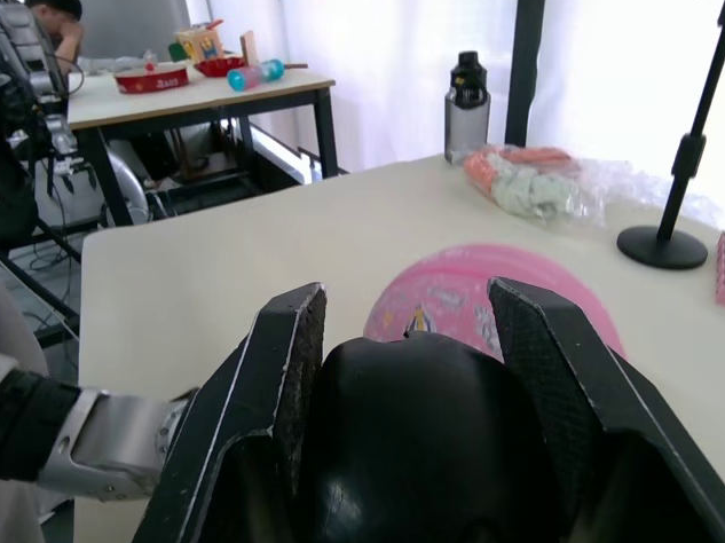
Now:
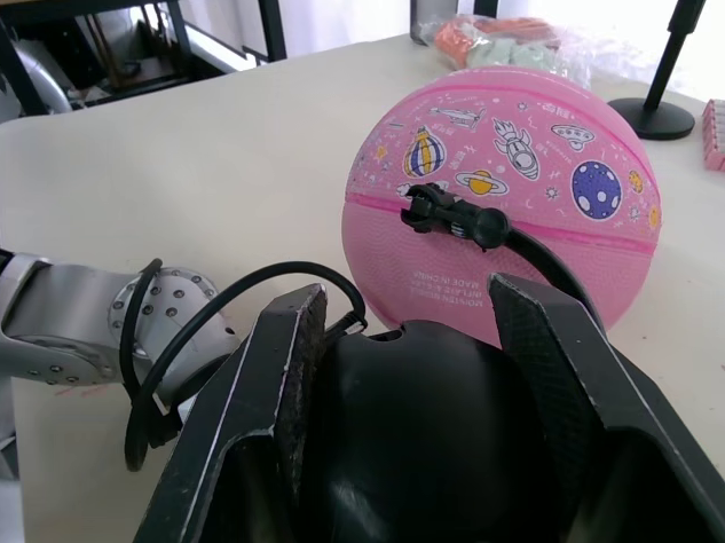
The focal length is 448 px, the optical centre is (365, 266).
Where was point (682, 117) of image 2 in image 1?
[694, 247]
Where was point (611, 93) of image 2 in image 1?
[627, 220]
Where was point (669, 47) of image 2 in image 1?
[674, 189]
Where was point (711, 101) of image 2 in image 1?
[724, 233]
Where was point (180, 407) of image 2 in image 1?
hidden
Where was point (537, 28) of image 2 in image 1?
[559, 158]
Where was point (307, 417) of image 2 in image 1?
on the gripper
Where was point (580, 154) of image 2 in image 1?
hidden
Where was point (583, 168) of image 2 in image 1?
hidden
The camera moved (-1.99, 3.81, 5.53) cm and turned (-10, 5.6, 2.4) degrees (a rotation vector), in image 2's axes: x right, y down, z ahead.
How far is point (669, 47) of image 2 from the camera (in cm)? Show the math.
In image 1: (674, 189)
Lens distortion: small
Corrected for the turn = (674, 189) rotated by (10, -5.6, -2.4) degrees = (621, 100)
Disparity in y = 100 - 47 = 53 px
Pixels from centre = 100 - 266 = -166 px
Depth = (focal length × move down - pixels from centre × move ahead) / disparity = (448 × 3.81 - (-166) × 5.53) / 53 = (1706.88 - (-917.98)) / 53 = 2624.86 / 53 = 49.5 cm
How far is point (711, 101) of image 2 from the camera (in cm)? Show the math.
In image 1: (724, 233)
Lens distortion: small
Corrected for the turn = (724, 233) rotated by (10, -5.6, -2.4) degrees = (663, 144)
Disparity in x = 663 - 711 = -48 px
Pixels from centre = 663 - 365 = 298 px
Depth = (focal length × move right - pixels from centre × move ahead) / disparity = (448 × (-1.99) - 298 × 5.53) / (-48) = (-891.52 - 1647.94) / (-48) = -2539.46 / (-48) = 52.9 cm
